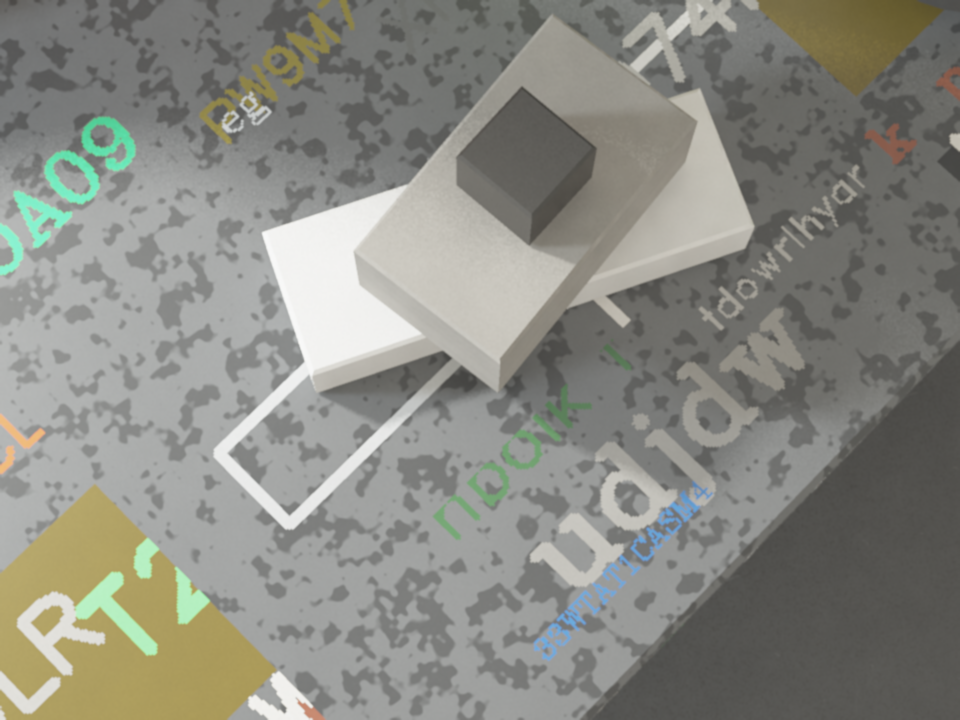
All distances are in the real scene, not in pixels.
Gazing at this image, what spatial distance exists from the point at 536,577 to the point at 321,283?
9.5 centimetres

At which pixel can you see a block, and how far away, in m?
(484,262), 0.531 m

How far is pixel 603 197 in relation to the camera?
0.535 metres

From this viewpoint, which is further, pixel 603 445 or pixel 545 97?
pixel 603 445

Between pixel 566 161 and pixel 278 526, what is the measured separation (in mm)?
131

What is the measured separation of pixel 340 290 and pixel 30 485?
9.8 centimetres

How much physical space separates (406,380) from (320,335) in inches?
1.25

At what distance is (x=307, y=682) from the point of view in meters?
0.563

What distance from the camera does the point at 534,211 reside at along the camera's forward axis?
51.0cm

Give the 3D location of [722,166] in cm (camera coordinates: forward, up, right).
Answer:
(57.3, 5.1, 6.4)

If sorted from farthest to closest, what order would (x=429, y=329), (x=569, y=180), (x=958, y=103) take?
(x=958, y=103), (x=429, y=329), (x=569, y=180)

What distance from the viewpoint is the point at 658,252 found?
567 millimetres

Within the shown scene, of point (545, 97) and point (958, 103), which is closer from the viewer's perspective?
point (545, 97)

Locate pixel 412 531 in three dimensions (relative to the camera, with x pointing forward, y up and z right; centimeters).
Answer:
(57.2, -4.5, -1.8)

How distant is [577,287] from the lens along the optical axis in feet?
1.817

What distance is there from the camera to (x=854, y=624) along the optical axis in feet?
4.751

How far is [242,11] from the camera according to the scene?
60.6 centimetres

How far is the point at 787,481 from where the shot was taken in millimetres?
576
